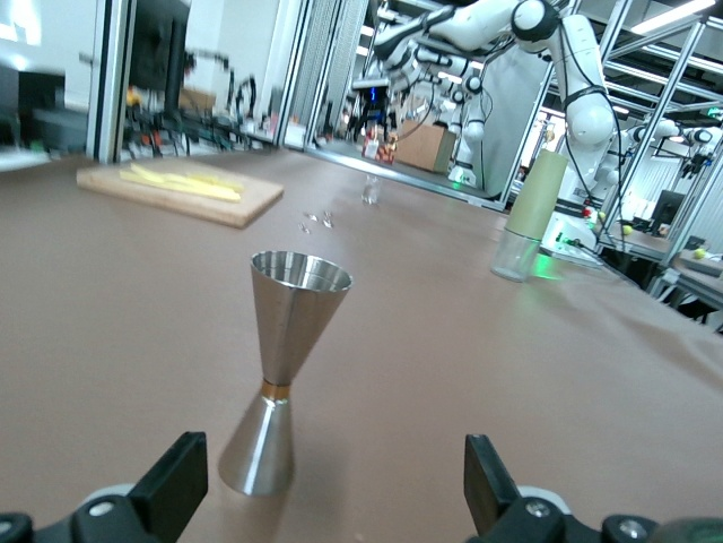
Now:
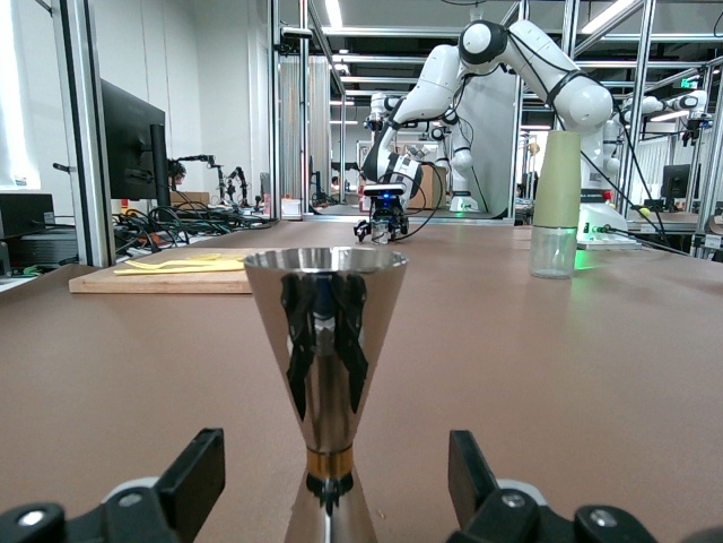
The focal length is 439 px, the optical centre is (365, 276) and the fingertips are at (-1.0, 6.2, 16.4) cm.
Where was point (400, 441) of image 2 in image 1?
[329, 385]
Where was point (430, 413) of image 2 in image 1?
[358, 370]
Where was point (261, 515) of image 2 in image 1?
[221, 410]
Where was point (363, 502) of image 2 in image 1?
[290, 419]
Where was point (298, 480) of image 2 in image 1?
[251, 395]
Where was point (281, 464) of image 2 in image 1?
[242, 382]
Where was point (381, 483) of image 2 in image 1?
[306, 410]
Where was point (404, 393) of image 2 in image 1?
[344, 350]
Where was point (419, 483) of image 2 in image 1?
[334, 416]
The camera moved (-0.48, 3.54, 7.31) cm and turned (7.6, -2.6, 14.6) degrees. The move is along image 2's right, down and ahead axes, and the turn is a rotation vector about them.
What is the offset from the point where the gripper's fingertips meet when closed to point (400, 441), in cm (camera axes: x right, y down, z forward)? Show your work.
In image 1: (329, 385)
Lens distortion: small
Corrected for the turn = (329, 385) rotated by (-7.6, 2.6, -14.6) degrees = (385, 452)
Shift in x = 385 - 400 = -15 px
Pixels from centre = 385 - 365 = 20 px
Depth = (focal length · move right - pixels from centre · move ahead) / shift = (439 · (-0.48) - 20 · 7.31) / (-15) = (-210.72 - 146.2) / (-15) = -356.92 / (-15) = 23.8 cm
Right of the camera = (x - centre x) · depth / focal length = (400 - 365) · 23.8 / 439 = 1.9 cm
Down from the camera = (y - centre y) · depth / focal length = (441 - 276) · 23.8 / 439 = 8.9 cm
Offset = (right, down, depth) - fingertips = (1.9, 8.9, 23.8) - (-1.0, 6.2, 16.4) = (2.9, 2.7, 7.4) cm
Between the fingers? no
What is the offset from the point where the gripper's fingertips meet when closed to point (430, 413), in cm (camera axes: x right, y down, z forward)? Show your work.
In image 1: (358, 370)
Lens distortion: small
Corrected for the turn = (358, 370) rotated by (-7.6, 2.6, -14.6) degrees = (410, 429)
Shift in x = 410 - 430 = -20 px
Pixels from centre = 410 - 365 = 45 px
Depth = (focal length · move right - pixels from centre · move ahead) / shift = (439 · (-0.48) - 45 · 7.31) / (-20) = (-210.72 - 328.95) / (-20) = -539.67 / (-20) = 27.0 cm
Right of the camera = (x - centre x) · depth / focal length = (430 - 365) · 27.0 / 439 = 4.0 cm
Down from the camera = (y - centre y) · depth / focal length = (413 - 276) · 27.0 / 439 = 8.4 cm
Offset = (right, down, depth) - fingertips = (4.0, 8.4, 27.0) - (-1.0, 6.2, 16.4) = (5.0, 2.2, 10.6) cm
Between the fingers? no
